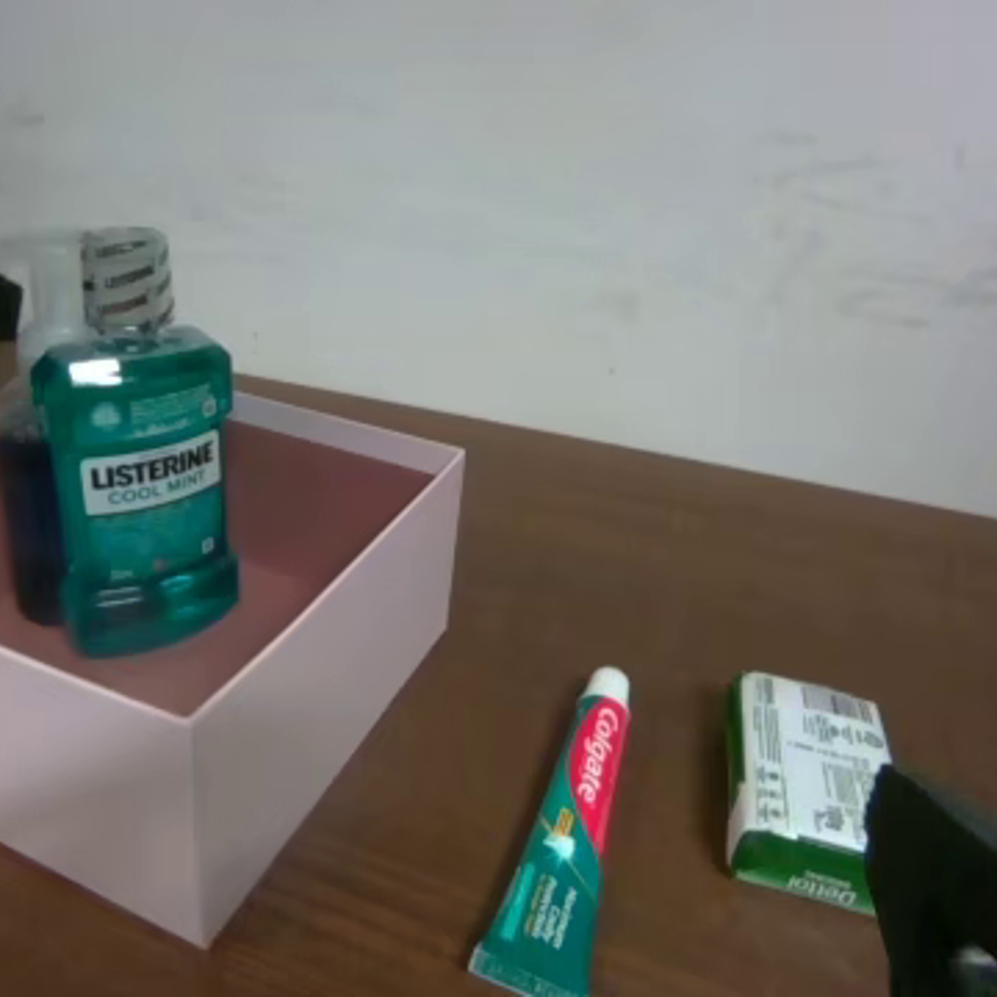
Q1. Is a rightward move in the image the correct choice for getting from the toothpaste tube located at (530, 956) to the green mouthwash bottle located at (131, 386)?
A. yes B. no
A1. B

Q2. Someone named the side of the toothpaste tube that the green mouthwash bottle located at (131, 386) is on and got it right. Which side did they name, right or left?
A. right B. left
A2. B

